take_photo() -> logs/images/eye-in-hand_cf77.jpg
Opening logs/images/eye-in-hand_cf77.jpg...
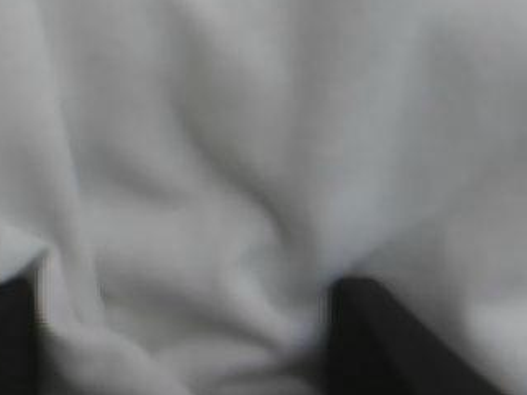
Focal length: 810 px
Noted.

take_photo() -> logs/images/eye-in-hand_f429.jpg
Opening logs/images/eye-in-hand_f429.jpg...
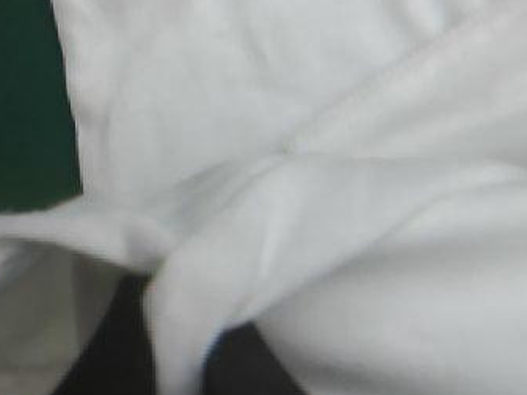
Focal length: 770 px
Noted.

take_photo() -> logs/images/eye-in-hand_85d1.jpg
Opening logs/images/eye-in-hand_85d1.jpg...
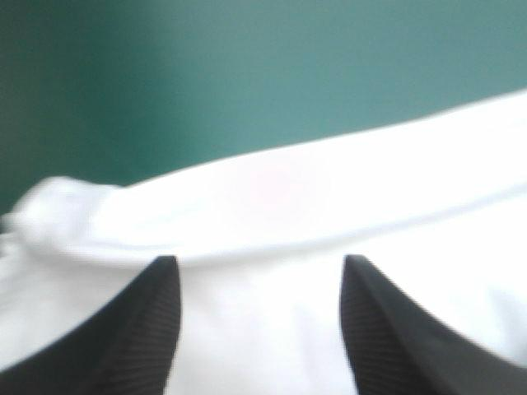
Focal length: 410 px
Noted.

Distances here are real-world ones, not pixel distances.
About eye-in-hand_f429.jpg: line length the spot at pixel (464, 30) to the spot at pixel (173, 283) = 13 centimetres.
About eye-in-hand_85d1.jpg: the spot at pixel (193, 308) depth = 23 centimetres.
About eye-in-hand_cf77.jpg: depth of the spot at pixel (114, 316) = 12 centimetres.
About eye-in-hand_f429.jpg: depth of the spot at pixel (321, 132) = 20 centimetres.
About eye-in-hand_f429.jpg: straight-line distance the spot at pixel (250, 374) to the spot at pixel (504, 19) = 15 centimetres.
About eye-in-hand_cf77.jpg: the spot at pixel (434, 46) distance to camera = 12 centimetres.
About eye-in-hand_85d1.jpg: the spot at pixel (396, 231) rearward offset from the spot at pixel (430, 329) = 16 centimetres.
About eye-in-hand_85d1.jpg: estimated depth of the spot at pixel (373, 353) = 9 centimetres.
